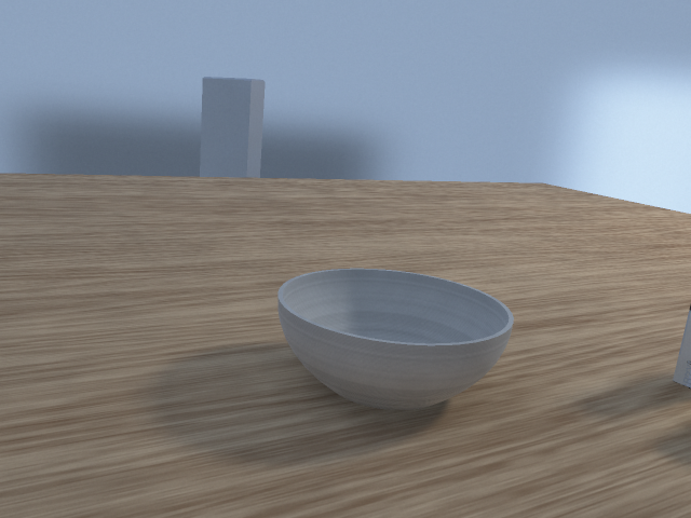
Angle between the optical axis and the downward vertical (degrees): 76
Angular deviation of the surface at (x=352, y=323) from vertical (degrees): 40
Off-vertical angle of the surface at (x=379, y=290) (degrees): 16
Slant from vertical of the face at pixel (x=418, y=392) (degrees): 35
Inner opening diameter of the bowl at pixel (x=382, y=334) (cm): 10.9
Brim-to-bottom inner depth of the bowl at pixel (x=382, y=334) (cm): 3.8
